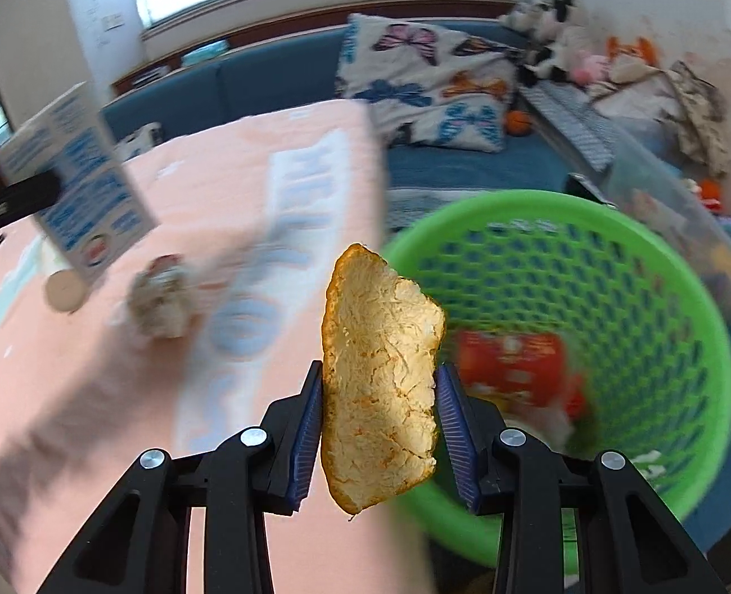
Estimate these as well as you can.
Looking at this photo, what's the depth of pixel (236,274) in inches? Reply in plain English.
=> The z-distance from the camera to pixel (236,274) is 10.3 inches.
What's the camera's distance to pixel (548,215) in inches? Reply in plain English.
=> The distance from the camera to pixel (548,215) comes out to 10.0 inches.
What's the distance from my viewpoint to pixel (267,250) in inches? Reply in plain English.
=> Seen from the camera, pixel (267,250) lies at a depth of 10.9 inches.
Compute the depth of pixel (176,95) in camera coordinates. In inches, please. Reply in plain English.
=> Along the camera's viewing axis, pixel (176,95) is 41.1 inches out.
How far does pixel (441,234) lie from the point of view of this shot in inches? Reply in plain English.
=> Looking through the camera, pixel (441,234) is about 9.6 inches away.
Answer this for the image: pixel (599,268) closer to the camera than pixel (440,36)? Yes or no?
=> yes
